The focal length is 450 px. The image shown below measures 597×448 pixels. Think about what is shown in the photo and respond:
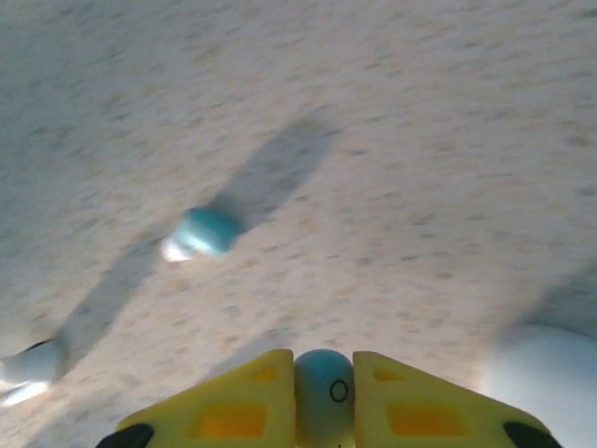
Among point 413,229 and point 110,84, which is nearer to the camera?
point 413,229

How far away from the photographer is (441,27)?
0.16 m

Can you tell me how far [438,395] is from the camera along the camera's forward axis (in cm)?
7.1

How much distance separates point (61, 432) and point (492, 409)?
18.2 cm

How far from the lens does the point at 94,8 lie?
0.19 metres

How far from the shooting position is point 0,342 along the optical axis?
195mm

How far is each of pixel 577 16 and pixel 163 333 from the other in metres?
0.19

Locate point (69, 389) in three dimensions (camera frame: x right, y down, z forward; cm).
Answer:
(-9.2, 6.7, 18.7)

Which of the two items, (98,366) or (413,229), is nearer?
(413,229)

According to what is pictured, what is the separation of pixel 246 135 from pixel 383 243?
6.5 centimetres

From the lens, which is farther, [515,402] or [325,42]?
[325,42]

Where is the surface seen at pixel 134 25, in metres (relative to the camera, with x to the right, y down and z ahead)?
(-0.067, -0.081, 0.184)

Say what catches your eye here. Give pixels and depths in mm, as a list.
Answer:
- speckled tabletop (468, 101): 154 mm

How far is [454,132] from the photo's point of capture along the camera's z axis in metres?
0.15

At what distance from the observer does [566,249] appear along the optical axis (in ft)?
0.48

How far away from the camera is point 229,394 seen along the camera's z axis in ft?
0.24

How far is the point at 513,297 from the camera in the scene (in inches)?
5.90
